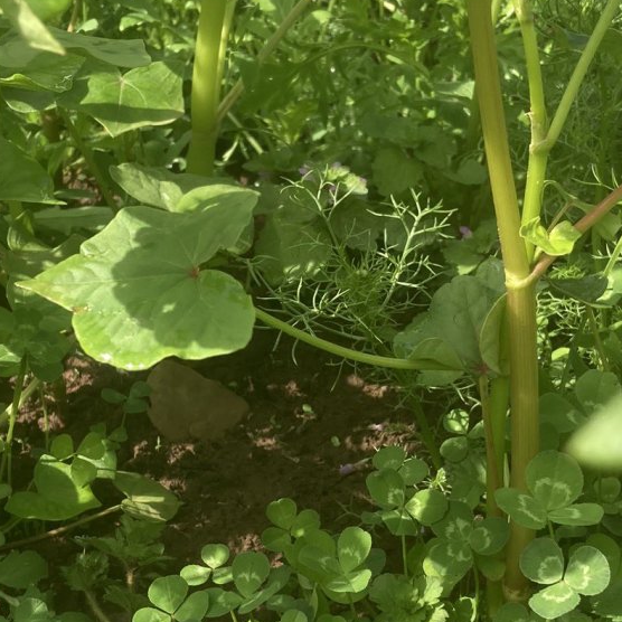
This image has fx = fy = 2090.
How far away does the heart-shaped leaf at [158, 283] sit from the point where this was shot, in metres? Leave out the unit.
0.679
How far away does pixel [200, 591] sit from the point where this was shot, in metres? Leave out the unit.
0.753
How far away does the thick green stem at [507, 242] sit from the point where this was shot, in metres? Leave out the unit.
0.679
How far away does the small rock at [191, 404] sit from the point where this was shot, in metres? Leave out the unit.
0.865
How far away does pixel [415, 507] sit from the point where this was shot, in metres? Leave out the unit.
0.760
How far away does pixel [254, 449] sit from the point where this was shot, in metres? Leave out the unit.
0.869
